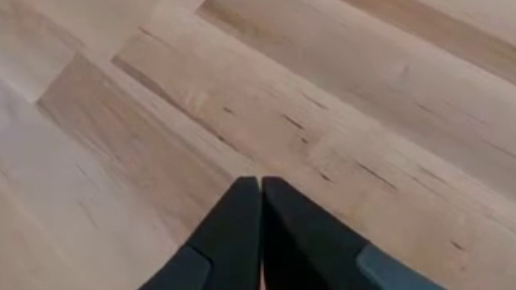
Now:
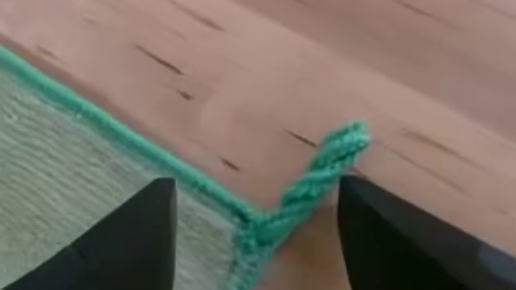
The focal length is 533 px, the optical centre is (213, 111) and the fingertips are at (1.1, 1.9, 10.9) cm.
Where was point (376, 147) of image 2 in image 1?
[403, 175]
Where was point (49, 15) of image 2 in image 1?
[233, 92]
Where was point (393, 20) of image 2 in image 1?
[416, 114]
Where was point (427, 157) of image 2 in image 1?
[430, 182]
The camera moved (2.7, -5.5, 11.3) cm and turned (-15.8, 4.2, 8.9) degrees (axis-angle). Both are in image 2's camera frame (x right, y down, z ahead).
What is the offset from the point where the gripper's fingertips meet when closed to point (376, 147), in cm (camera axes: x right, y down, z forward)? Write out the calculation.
In image 1: (403, 175)
Lens distortion: small
With the camera's turn undone = (403, 175) rotated by (15.8, -4.2, -8.9) degrees = (358, 1)
Disparity in y = 1 - 147 = -146 px
Pixels from centre = 1 - 111 = -110 px
Depth = (focal length * move down - pixels from centre * move ahead) / disparity = (533 * (-5.5) - (-110) * 11.3) / (-146) = (-2931.5 - (-1243)) / (-146) = -1688.5 / (-146) = 11.6 cm
Right of the camera = (x - centre x) * depth / focal length = (376 - 213) * 11.6 / 533 = 3.5 cm
Down from the camera = (y - centre y) * depth / focal length = (147 - 111) * 11.6 / 533 = 0.8 cm
From the fingertips = (right, down, depth) - fingertips = (3.5, 0.8, 11.6) - (1.1, 1.9, 10.9) = (2.4, -1.1, 0.7) cm
Would the fingertips close on that exact spot? maybe
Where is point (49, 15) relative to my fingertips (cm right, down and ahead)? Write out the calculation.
In image 1: (233, 92)
Lens distortion: small
With the camera's turn undone = (233, 92) rotated by (15.8, -4.2, -8.9) degrees = (179, -60)
Disparity in x = 179 - 49 = 130 px
Pixels from centre = 179 - 213 = -34 px
Depth = (focal length * move right - pixels from centre * move ahead) / disparity = (533 * 2.7 - (-34) * 11.3) / 130 = (1439.1 - (-384.2)) / 130 = 1823.3 / 130 = 14.0 cm
Right of the camera = (x - centre x) * depth / focal length = (49 - 213) * 14.0 / 533 = -4.3 cm
Down from the camera = (y - centre y) * depth / focal length = (15 - 111) * 14.0 / 533 = -2.5 cm
From the fingertips = (right, down, depth) - fingertips = (-4.3, -2.5, 14.0) - (1.1, 1.9, 10.9) = (-5.4, -4.4, 3.1) cm
Would the fingertips close on that exact spot? no
